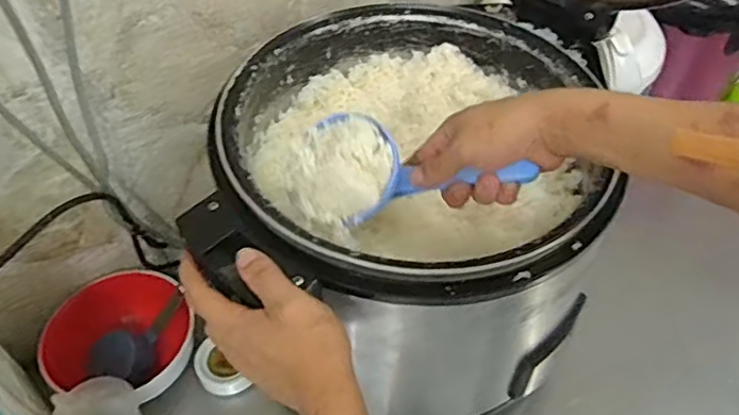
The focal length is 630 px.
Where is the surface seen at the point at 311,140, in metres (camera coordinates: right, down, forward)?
(-0.047, -0.057, 0.534)

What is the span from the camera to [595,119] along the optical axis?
44.0cm

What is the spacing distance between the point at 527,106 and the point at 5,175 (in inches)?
18.27

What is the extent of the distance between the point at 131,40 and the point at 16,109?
11.2 cm

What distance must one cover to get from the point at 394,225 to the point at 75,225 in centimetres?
32.6

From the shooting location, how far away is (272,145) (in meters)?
0.646

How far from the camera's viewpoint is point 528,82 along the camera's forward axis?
659 mm

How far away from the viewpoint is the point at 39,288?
2.334ft

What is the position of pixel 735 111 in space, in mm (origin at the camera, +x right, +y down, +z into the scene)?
(237, -63, 386)

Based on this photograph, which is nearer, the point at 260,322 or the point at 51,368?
the point at 260,322

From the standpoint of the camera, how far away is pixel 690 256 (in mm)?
808

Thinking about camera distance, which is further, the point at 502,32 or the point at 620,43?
the point at 620,43

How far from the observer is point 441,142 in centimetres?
52.2

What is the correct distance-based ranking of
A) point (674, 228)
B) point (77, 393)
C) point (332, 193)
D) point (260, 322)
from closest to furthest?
point (260, 322), point (332, 193), point (77, 393), point (674, 228)

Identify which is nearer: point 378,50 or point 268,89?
point 268,89

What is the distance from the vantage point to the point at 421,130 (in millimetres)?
658

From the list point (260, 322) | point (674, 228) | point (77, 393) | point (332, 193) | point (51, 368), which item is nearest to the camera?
point (260, 322)

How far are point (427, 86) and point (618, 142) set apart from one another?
0.280m

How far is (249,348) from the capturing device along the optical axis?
17.94 inches

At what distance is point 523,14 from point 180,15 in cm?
35.6

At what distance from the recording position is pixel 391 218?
0.623 m

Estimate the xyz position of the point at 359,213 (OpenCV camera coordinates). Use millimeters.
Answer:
(-6, 3, 499)

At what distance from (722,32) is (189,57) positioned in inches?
27.75
